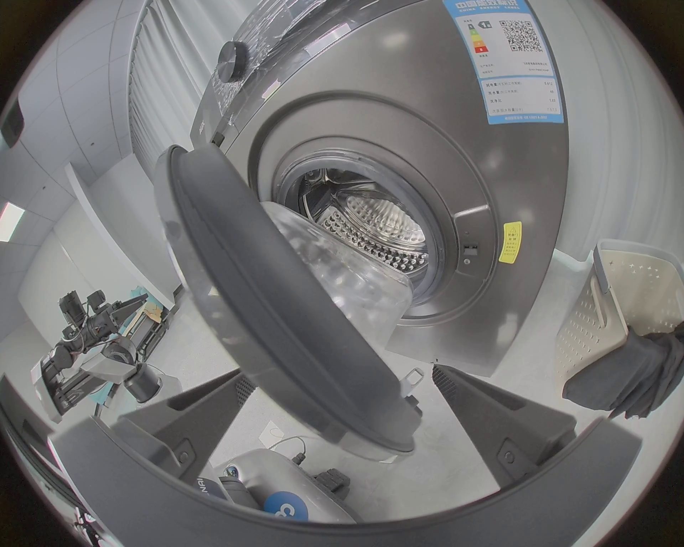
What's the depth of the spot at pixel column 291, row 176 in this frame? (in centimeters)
26.2 cm
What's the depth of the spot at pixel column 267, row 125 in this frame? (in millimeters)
202 mm
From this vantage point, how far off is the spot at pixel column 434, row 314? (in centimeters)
32.9 cm
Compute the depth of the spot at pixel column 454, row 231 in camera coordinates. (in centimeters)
19.6 cm
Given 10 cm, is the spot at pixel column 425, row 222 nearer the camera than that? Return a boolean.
false
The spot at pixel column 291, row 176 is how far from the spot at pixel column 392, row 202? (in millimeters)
347 mm
